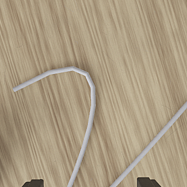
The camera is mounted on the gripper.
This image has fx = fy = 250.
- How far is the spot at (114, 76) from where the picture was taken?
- 24.7 centimeters
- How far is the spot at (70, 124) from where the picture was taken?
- 24.7 centimeters
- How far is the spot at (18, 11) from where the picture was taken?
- 24.4 centimeters
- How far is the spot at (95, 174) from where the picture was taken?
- 24.8 centimeters
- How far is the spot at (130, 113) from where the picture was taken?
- 24.8 centimeters
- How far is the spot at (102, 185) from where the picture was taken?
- 24.8 centimeters
